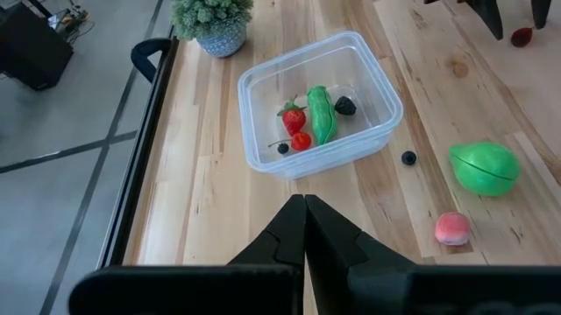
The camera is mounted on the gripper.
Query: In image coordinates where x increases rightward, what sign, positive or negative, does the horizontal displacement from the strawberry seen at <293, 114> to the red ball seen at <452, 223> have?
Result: positive
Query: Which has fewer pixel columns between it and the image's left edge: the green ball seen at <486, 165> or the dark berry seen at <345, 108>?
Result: the dark berry
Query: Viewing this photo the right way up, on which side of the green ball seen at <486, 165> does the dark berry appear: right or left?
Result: left
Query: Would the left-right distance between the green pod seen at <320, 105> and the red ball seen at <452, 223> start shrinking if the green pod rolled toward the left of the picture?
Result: no
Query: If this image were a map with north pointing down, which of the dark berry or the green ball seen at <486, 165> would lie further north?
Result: the green ball
